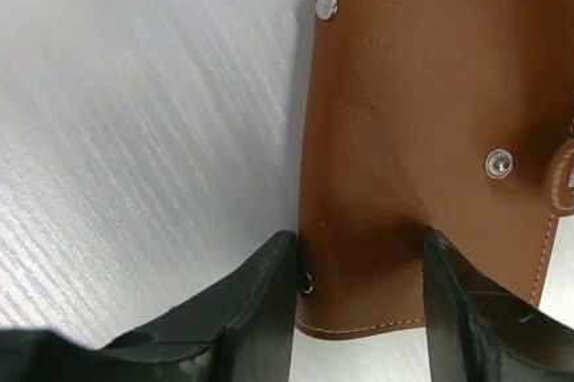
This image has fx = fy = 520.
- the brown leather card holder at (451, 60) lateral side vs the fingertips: right
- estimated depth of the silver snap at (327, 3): 13.3 centimeters
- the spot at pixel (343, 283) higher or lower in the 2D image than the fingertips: lower
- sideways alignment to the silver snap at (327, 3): 0.9 centimeters left
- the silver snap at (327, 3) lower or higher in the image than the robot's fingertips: higher
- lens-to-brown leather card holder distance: 14.6 centimeters
